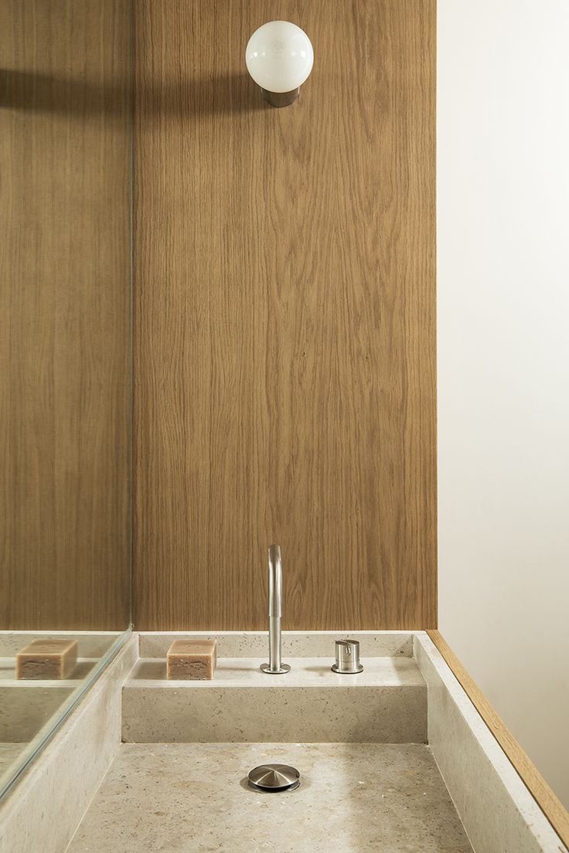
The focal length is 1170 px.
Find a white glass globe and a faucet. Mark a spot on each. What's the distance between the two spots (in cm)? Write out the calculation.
White glass globe: at (279, 56), depth ≈ 182.1 cm
Faucet: at (274, 613), depth ≈ 183.3 cm
Gap in the image plane ≈ 87.3 cm
Depth gap = 183.3 − 182.1 = 1.2 cm
Straight-line distance = √(gap in the image plane² + depth gap²) = √(87.3² + 1.2²) = 87.3 cm
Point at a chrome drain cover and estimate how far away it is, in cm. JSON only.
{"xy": [274, 778], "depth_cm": 164.4}
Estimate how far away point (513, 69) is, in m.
2.281
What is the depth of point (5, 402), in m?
1.356
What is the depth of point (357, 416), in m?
1.958
